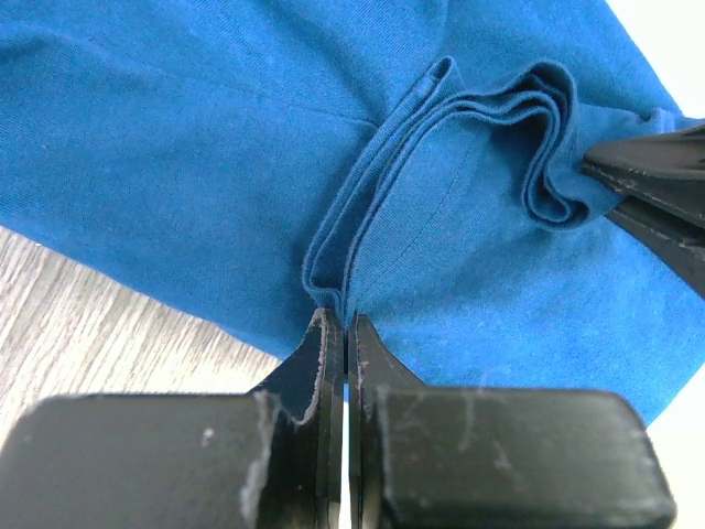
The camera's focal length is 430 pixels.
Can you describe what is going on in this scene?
A piece of blue cloth, possibly a garment, is spread over a light, wood-look surface. Black gripper jaws at the bottom are at a folded edge of the cloth, while another pair of dark jaws reaches in from the right and holds a fold.
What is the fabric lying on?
The fabric is lying on a pale surface with a streaky, wood-like grain.
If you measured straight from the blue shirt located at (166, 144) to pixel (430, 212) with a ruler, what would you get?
about 8.8 centimetres
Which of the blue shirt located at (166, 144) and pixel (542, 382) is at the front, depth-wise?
the blue shirt located at (166, 144)
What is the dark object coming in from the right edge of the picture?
It is a black gripper-like tool with two pointed jaws, holding a fold of the cloth.
